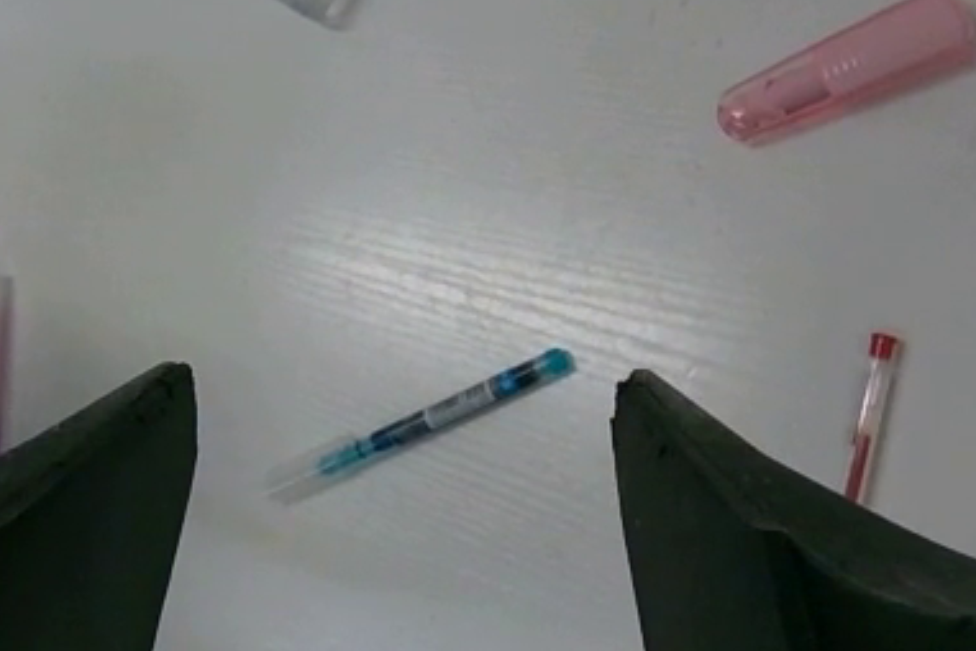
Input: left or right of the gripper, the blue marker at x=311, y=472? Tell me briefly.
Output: From what I can see, left.
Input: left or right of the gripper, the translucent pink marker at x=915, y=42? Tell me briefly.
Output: From what I can see, right.
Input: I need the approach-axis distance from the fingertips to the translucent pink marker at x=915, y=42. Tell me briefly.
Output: 18.7 cm along the approach axis.
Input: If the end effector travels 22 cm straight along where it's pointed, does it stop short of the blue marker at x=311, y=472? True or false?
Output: False
